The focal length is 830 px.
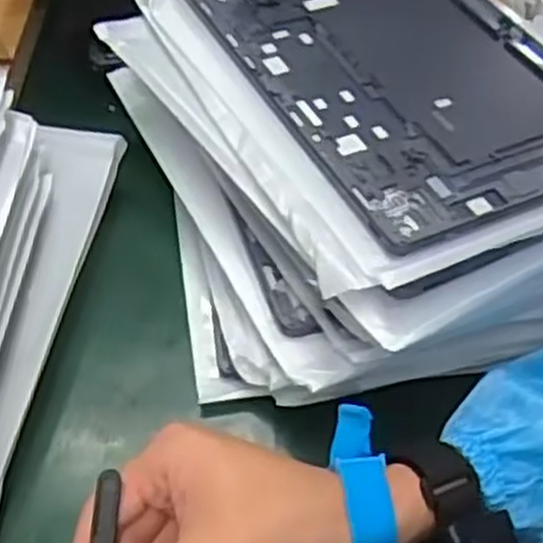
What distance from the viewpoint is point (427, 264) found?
366 mm

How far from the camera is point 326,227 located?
0.383 meters

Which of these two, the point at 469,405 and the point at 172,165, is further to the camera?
the point at 172,165

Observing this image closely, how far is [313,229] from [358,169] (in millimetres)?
47

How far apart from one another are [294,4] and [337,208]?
0.595 feet

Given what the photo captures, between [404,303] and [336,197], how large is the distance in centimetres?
6.2

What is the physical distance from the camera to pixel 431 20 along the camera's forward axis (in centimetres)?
51.3

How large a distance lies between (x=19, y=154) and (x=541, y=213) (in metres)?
0.290

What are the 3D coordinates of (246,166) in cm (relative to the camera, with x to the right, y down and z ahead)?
(-1.2, -5.3, 42.1)

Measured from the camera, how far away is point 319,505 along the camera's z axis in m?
0.340

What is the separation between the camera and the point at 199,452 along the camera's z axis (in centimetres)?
34.8

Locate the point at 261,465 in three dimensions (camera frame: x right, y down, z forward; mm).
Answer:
(-4, 82, 347)

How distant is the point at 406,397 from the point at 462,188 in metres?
0.121

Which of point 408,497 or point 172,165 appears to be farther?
point 172,165

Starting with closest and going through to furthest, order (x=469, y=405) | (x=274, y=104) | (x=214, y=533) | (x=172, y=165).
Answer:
(x=214, y=533)
(x=469, y=405)
(x=274, y=104)
(x=172, y=165)

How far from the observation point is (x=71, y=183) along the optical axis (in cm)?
52.3

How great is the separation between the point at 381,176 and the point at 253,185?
2.49 inches

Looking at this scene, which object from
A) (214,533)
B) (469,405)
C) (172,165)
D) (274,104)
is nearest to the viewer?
(214,533)

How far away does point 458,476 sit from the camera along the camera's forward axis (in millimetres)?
352

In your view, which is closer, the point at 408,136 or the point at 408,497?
the point at 408,497

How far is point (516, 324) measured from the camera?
44.6 cm

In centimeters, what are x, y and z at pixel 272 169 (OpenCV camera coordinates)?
(0.1, -5.1, 41.5)

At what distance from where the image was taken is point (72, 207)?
1.696 feet
